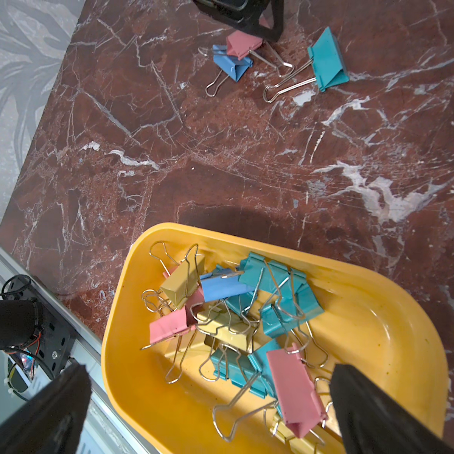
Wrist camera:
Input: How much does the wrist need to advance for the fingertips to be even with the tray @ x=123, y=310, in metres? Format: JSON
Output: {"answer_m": 0.133}
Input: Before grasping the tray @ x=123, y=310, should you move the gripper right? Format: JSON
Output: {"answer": false}
